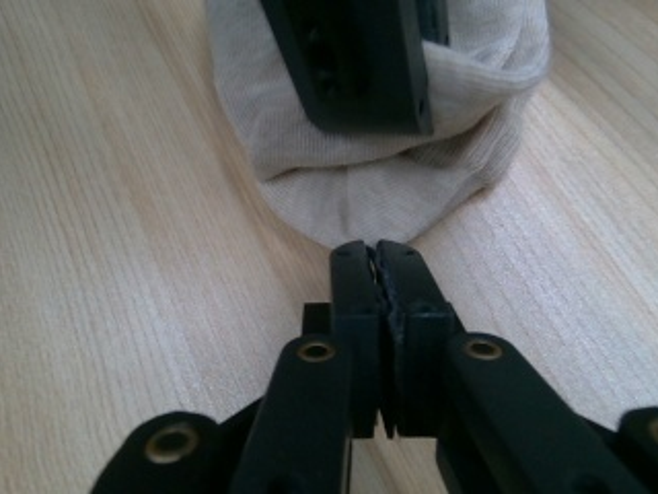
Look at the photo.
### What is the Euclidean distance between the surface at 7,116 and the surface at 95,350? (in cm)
8.4 centimetres

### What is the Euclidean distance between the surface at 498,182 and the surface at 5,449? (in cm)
14.1 centimetres

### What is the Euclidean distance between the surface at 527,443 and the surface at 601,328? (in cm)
8.0 centimetres

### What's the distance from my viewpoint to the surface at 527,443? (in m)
0.042 metres

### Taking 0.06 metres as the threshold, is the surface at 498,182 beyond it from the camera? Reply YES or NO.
YES

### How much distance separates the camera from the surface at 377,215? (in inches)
4.2 inches

